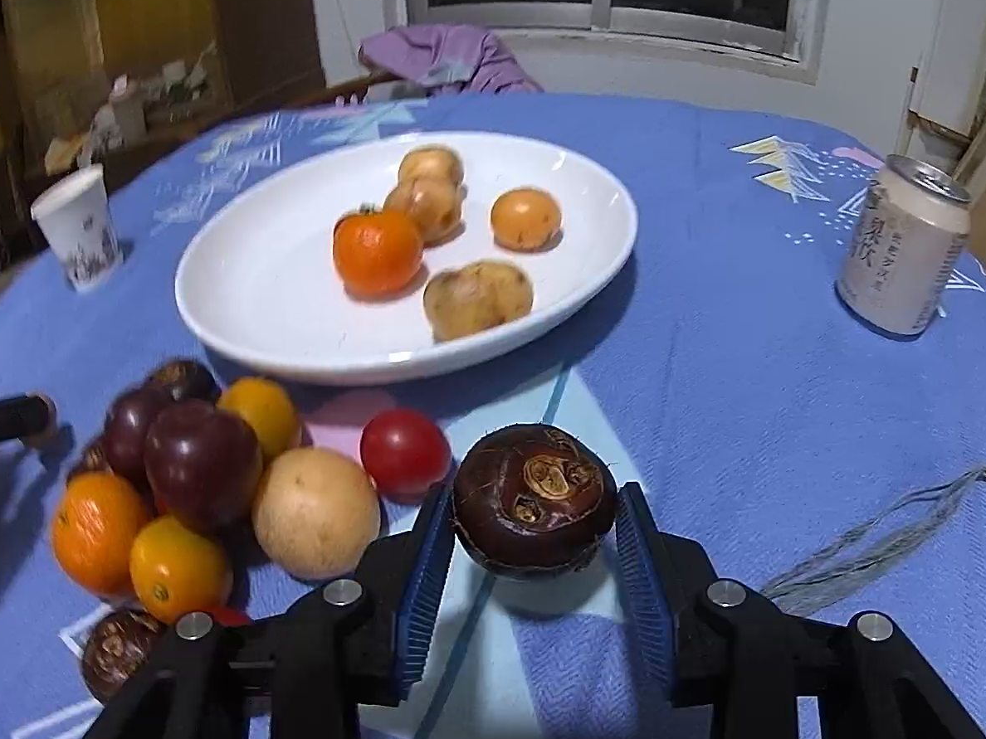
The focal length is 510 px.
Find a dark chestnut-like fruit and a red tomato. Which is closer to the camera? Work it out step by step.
Dark chestnut-like fruit: at (535, 496), depth: about 11.3 cm
Red tomato: at (402, 447), depth: about 16.3 cm
Depths: 11.3 < 16.3
Answer: dark chestnut-like fruit
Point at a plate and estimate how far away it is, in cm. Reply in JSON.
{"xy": [259, 290], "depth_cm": 25.7}
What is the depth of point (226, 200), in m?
0.38
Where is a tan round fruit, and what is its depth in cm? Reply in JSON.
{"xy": [314, 511], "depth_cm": 14.1}
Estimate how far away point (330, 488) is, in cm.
14.7
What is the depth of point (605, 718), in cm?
12.0
